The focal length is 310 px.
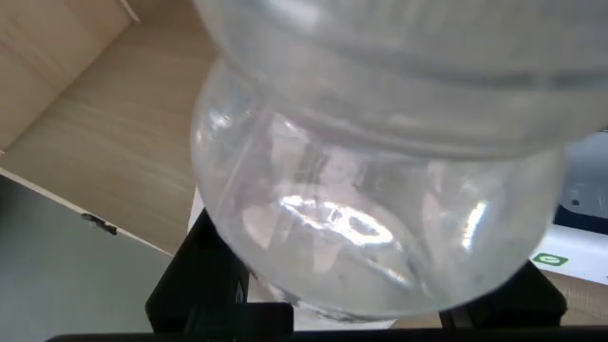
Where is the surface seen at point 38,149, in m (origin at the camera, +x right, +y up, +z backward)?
(-0.395, 0.026, -0.455)

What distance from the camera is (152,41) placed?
0.569 m

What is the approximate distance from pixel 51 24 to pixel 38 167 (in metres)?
0.220

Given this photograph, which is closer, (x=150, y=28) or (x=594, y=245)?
(x=594, y=245)

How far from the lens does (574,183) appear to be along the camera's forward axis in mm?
210

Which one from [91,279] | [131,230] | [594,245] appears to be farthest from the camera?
[91,279]

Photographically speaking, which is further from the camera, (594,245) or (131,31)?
(131,31)

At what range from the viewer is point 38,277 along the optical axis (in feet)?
3.980

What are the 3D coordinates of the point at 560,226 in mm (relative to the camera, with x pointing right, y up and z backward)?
(173, -40, -199)

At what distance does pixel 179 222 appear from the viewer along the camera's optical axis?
0.330 metres

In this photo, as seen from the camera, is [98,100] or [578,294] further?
[98,100]

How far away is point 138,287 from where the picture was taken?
43.21 inches

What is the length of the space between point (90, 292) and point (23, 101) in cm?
95.2

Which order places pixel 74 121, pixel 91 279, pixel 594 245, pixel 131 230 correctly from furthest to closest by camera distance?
pixel 91 279 > pixel 74 121 > pixel 131 230 > pixel 594 245

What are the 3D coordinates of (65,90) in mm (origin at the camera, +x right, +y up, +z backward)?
(-392, 127, -502)

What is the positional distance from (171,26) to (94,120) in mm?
245

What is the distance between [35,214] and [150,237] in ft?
5.077

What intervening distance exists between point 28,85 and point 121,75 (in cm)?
12.7

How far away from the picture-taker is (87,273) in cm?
117.8

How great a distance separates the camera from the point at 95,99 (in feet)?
1.636

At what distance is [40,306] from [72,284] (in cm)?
13.0

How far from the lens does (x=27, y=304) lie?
1.154 meters

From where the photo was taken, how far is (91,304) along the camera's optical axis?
1.098m
